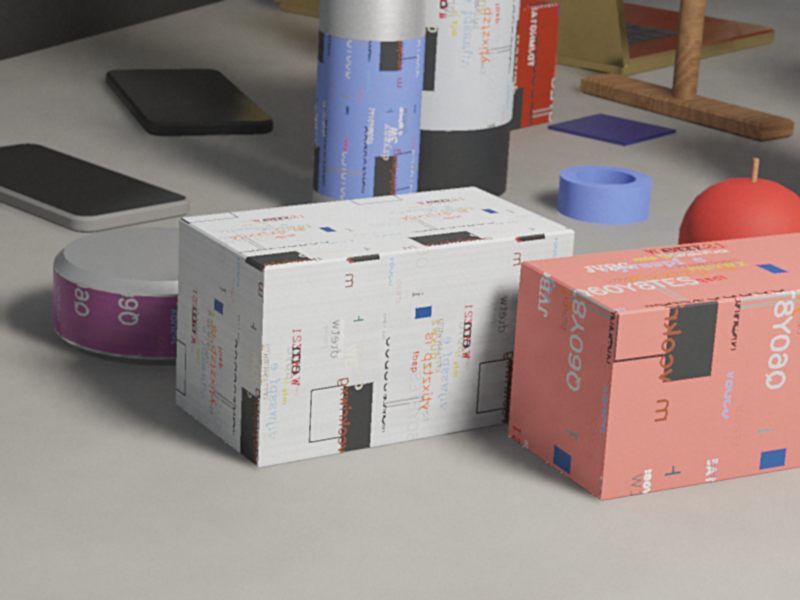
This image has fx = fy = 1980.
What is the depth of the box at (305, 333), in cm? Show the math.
Actual span ≈ 12.5 cm
Edges: (177, 347), (516, 311)
Span in pixels = sqrt((516 - 177)^2 + (347 - 311)^2) = 341 px
Distance = focal length * actual span / span in pixels = 1980 * 12.5 / 341 = 72.6 cm
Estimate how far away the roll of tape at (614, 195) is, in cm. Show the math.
Actual span ≈ 4.7 cm
Edges: (558, 191), (649, 198)
Span in pixels = sqrt((649 - 558)^2 + (198 - 191)^2) = 91 px
Distance = focal length * actual span / span in pixels = 1980 * 4.7 / 91 = 102.3 cm
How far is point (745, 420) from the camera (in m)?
0.692
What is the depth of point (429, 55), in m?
1.012
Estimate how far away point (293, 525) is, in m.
0.642
